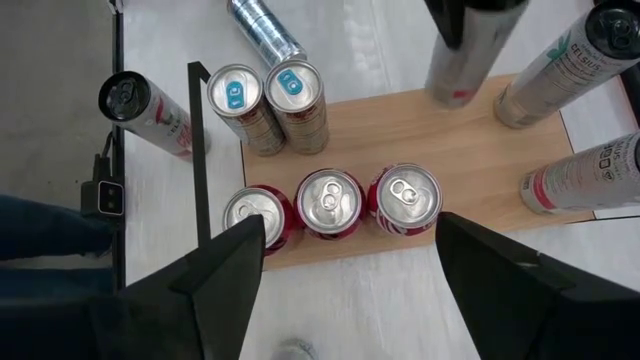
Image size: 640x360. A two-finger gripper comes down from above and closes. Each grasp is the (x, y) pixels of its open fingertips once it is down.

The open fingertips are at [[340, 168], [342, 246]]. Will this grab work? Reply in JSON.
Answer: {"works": true}

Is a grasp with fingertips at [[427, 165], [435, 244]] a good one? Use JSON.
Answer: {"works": false, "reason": "slips"}

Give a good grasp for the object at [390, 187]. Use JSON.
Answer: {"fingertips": [[325, 164], [337, 250]]}

